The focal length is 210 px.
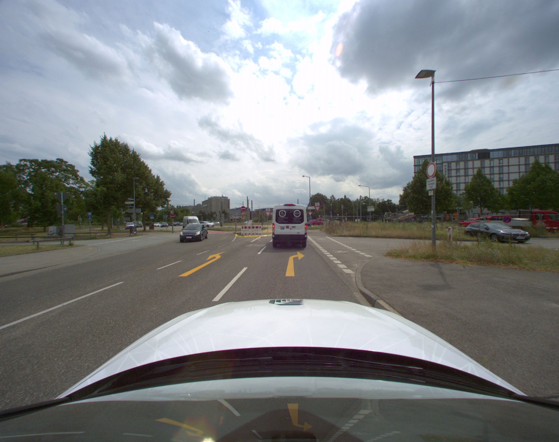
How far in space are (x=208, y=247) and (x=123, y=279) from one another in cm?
694

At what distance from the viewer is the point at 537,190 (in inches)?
1610

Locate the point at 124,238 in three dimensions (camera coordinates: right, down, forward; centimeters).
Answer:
(-1766, 205, 2330)

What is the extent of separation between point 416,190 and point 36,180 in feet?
228

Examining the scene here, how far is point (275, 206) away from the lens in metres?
11.5

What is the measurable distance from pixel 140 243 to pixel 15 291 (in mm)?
12940

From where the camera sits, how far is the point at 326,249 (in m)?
11.7

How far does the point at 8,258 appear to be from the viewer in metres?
9.96

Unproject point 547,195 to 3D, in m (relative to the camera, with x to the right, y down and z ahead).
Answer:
(50.03, -4.55, 39.65)

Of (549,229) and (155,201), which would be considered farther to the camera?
(155,201)

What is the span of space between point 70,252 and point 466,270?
60.9 feet

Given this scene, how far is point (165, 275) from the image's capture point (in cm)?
635

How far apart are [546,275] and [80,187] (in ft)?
211

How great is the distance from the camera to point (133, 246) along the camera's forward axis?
1474cm

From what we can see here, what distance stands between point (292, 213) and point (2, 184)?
1789 inches

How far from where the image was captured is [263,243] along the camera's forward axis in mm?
14670

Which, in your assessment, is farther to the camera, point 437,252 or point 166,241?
point 166,241

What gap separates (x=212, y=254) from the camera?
33.3 ft

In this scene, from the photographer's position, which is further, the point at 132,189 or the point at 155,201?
the point at 155,201

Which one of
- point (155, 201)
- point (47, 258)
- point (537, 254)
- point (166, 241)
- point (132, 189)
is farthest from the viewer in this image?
point (155, 201)

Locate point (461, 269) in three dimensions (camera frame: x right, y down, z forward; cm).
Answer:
(492, 136, 579)

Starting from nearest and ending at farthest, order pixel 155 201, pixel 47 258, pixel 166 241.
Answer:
pixel 47 258, pixel 166 241, pixel 155 201

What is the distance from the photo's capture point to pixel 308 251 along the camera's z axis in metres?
10.7
